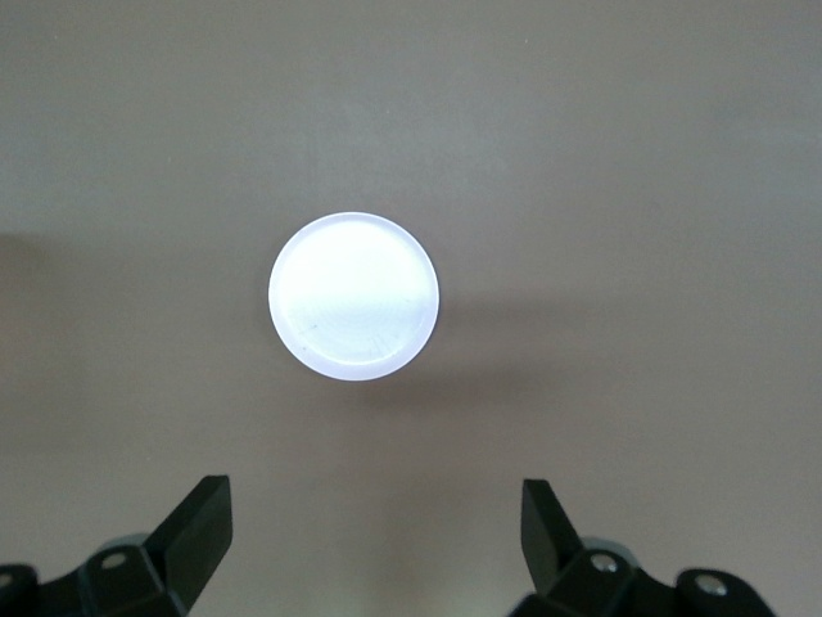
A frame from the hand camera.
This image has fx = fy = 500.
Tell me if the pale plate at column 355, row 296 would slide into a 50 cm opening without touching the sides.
yes

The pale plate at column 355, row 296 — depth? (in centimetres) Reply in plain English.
The z-distance from the camera to the pale plate at column 355, row 296 is 55.5 cm.

